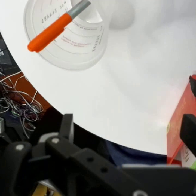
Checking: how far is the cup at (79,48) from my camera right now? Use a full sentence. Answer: The camera sees the cup at (79,48) at a depth of 26.8cm.
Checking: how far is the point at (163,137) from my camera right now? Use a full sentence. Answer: The camera sees the point at (163,137) at a depth of 44.3cm.
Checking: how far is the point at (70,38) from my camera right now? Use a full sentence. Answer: The camera sees the point at (70,38) at a depth of 27.8cm.
